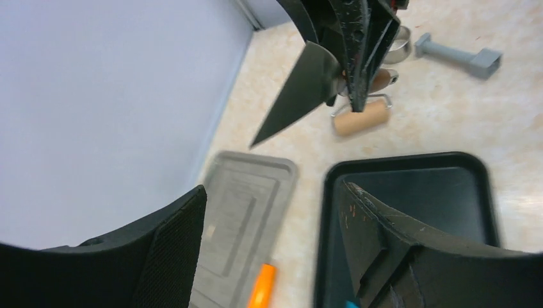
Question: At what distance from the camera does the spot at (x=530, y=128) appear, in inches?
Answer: 15.2 inches

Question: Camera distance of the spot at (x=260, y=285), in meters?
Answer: 0.461 meters

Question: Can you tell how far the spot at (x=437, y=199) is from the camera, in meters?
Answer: 0.406 meters

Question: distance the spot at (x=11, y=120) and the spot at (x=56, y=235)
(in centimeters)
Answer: 20.9 centimeters

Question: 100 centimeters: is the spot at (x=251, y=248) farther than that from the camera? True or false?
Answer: False

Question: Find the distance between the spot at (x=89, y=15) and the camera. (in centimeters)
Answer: 53.4 centimeters

